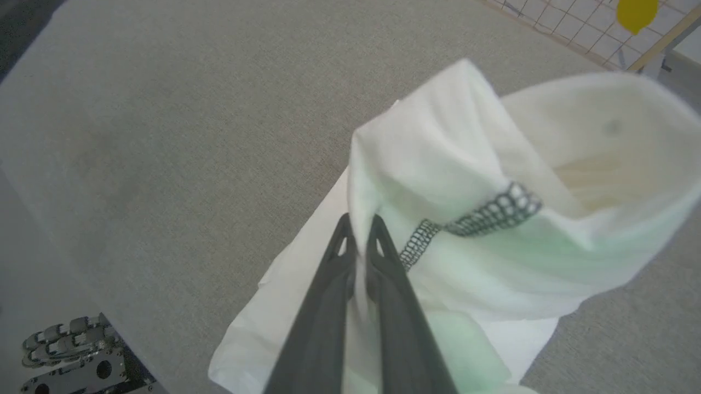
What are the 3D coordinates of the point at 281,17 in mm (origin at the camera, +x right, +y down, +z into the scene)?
(-77, -196, 292)

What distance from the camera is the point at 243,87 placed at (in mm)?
257

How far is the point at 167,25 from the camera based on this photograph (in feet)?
0.977

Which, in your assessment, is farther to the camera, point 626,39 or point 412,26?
point 626,39

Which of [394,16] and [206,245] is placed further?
[394,16]

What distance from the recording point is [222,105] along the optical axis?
0.823 feet

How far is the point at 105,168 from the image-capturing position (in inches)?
9.58

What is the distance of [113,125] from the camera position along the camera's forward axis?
0.256 m

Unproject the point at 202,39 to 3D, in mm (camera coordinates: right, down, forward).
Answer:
(-160, -169, 284)

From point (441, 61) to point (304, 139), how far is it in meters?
0.155

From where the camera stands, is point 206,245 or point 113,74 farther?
point 113,74

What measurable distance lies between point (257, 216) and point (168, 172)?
0.315 feet

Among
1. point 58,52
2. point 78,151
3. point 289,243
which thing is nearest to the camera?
point 289,243

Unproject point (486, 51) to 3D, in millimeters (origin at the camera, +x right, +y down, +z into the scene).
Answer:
(136, -146, 269)

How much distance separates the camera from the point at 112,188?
237 mm

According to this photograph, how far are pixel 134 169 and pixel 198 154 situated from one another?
0.063m

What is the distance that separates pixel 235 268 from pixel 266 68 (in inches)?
7.52

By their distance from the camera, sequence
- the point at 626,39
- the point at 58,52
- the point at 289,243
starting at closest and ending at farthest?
the point at 289,243 < the point at 58,52 < the point at 626,39

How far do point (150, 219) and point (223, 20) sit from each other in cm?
22.8

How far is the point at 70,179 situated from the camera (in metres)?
0.244

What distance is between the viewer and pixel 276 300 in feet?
0.623

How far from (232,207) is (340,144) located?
10.3cm

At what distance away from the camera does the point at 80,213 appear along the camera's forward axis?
0.767ft
